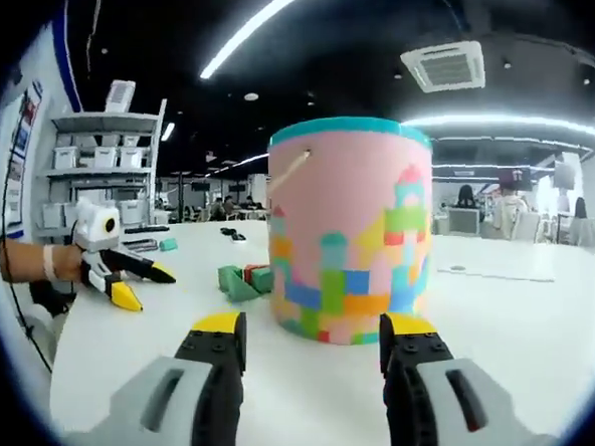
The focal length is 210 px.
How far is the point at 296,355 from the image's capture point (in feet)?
0.504

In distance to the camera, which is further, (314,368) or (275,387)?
(314,368)

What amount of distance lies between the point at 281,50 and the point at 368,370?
2865 mm

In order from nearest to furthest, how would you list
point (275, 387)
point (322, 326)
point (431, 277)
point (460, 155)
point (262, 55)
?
point (275, 387)
point (322, 326)
point (431, 277)
point (262, 55)
point (460, 155)

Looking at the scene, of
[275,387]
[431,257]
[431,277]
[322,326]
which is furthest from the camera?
[431,257]

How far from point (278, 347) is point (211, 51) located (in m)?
2.949

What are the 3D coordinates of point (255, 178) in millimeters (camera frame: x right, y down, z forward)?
(-1163, -1240, 5725)

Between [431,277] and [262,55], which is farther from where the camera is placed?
[262,55]

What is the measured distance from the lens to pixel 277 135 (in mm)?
198

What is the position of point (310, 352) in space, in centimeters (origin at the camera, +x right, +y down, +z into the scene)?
(1.0, 11.1, 15.7)

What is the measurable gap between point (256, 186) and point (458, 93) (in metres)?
5.213

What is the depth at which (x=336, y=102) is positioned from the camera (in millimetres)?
3193

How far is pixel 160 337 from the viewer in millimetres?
152

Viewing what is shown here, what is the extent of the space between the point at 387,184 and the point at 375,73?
3039mm

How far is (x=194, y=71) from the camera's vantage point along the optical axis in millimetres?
2127

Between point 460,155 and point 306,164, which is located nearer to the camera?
point 306,164

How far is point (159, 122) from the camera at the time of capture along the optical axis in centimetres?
162.0

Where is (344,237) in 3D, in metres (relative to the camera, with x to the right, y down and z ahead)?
(0.036, 0.011, 0.160)

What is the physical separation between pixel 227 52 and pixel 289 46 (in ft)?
2.419

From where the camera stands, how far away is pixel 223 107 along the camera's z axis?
10.755ft

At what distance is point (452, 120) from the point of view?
2695 mm

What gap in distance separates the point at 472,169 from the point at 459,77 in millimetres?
3440

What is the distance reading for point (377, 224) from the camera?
0.507 ft
